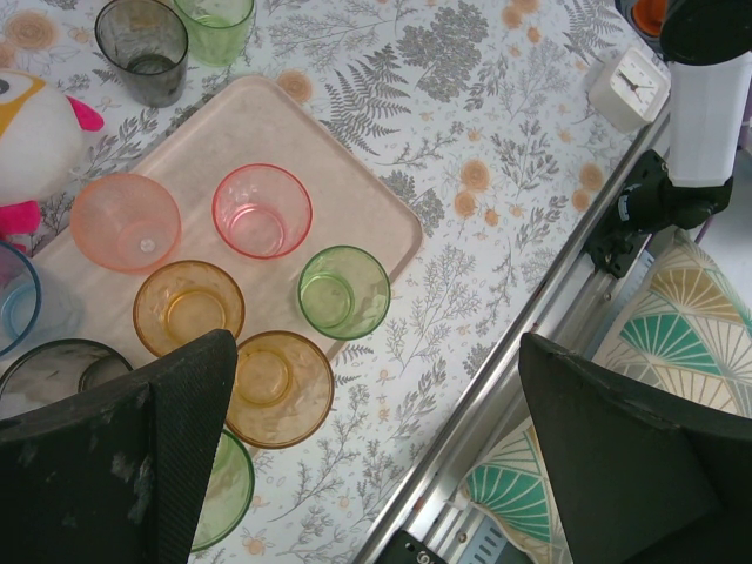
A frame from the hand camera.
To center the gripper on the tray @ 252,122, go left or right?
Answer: left
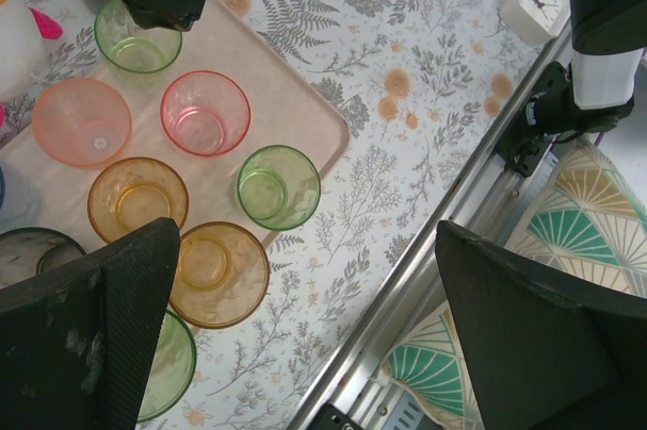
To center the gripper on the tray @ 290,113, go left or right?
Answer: left
